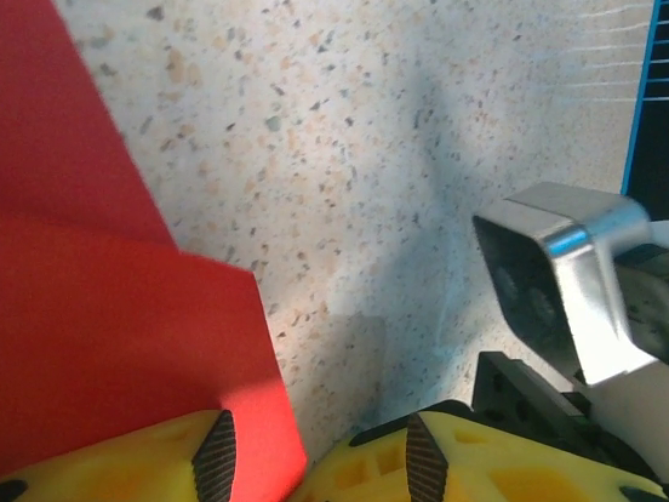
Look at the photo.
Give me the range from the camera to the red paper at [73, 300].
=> 6.5 cm from the camera.
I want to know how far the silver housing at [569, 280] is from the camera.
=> The depth is 10.1 cm.
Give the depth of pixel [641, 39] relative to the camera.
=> Its depth is about 40.9 cm.
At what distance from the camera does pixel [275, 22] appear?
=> Pixel [275, 22] sits about 10.0 cm away.
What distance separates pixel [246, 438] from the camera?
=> About 11.1 cm.
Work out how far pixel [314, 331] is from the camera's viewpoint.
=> 12.8 cm, roughly.
